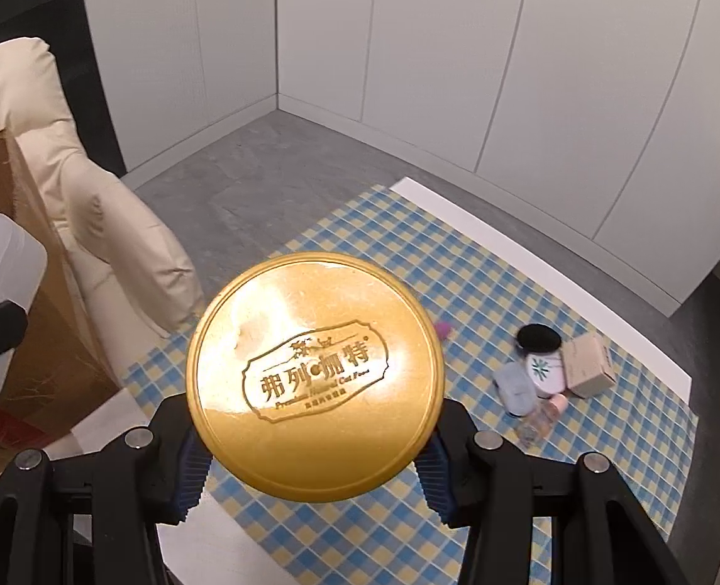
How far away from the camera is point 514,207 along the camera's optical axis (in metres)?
1.239

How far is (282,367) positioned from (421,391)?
0.100 feet

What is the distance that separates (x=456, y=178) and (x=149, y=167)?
1.079 meters

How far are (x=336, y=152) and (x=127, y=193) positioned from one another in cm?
109.2

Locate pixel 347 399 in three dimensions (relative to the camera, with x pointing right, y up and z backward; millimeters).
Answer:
(-2, -23, -80)

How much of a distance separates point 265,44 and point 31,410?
58.27 inches

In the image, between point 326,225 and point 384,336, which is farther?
point 326,225

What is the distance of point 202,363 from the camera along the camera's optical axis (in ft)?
0.262

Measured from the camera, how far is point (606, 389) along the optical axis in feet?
1.148

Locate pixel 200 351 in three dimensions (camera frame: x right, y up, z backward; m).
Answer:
(-0.035, -0.014, -0.081)

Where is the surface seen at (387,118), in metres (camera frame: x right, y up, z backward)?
(0.110, 0.621, -1.296)

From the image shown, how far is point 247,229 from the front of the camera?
1.089 meters

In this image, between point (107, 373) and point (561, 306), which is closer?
point (107, 373)

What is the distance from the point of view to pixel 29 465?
0.053 metres

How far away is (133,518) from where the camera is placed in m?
0.050

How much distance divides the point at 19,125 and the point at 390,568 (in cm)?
72.7

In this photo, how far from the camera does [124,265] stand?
1.244 ft

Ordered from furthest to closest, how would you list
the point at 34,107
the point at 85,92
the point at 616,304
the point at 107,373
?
the point at 616,304
the point at 85,92
the point at 34,107
the point at 107,373

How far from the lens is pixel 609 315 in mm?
448

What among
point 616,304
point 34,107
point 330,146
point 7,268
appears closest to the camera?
point 7,268

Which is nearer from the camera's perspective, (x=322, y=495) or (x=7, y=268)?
(x=322, y=495)

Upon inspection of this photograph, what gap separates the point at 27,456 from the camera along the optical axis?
0.054 meters

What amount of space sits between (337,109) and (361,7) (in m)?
0.434
